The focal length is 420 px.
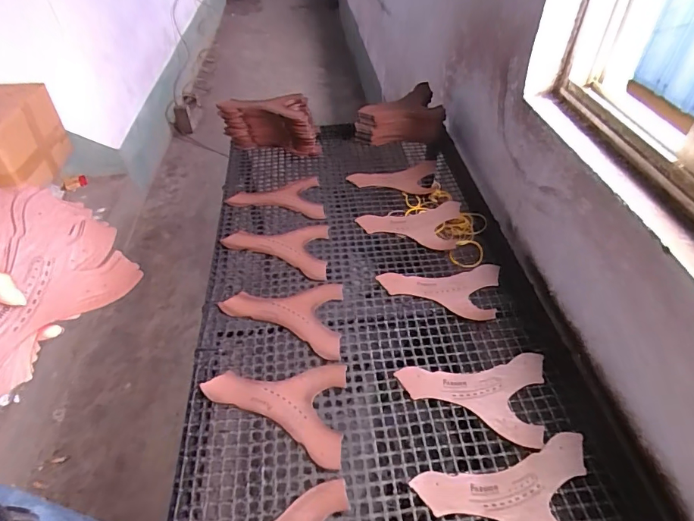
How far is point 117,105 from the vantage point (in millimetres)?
1757

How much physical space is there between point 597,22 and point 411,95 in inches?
17.60

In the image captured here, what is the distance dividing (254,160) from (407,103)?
419 mm

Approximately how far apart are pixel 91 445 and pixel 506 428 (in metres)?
1.257

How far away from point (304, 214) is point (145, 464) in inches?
37.18

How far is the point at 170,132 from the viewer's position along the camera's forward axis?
2.261 m

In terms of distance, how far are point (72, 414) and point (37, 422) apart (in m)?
0.130

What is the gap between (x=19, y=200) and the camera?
458mm

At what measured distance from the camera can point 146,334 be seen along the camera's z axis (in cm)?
156.6

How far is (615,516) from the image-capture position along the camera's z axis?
528 millimetres

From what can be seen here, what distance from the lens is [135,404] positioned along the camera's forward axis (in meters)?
1.392

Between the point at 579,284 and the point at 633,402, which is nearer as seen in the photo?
the point at 633,402

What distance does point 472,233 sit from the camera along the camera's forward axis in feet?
2.876

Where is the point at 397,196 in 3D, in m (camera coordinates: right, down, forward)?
(0.115, -0.147, 0.956)

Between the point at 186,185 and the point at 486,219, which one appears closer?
the point at 486,219

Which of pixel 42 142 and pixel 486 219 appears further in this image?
pixel 42 142

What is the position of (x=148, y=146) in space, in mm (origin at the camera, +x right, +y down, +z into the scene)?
(-974, -560, 2037)

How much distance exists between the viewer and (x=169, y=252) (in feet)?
5.898

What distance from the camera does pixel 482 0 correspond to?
3.084 ft

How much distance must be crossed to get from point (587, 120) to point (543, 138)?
70mm

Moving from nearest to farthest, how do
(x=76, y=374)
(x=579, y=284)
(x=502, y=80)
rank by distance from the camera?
(x=579, y=284), (x=502, y=80), (x=76, y=374)

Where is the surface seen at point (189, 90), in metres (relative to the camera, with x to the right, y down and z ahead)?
(-0.896, -0.967, 2.341)

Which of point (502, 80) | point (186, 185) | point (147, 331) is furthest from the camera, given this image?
point (186, 185)
